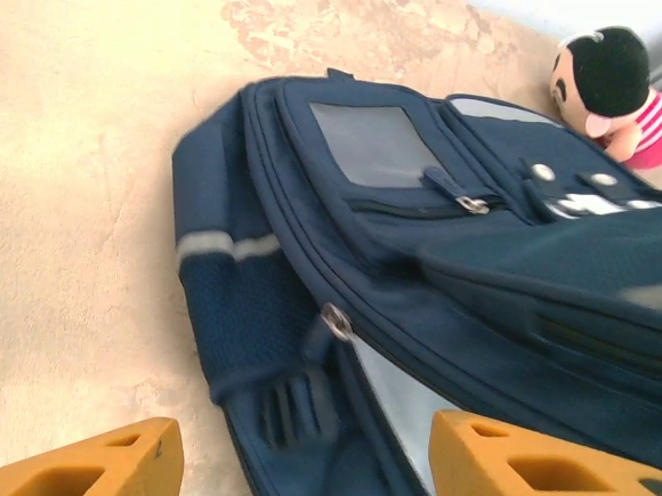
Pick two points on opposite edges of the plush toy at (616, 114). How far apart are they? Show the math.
Real span ≈ 16.9 cm
Edge pixels: (584, 36), (639, 169)
Span in the image = √((639 − 584)² + (169 − 36)²) = 144 px
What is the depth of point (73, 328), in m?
0.23
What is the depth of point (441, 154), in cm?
27.9
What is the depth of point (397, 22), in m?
0.46
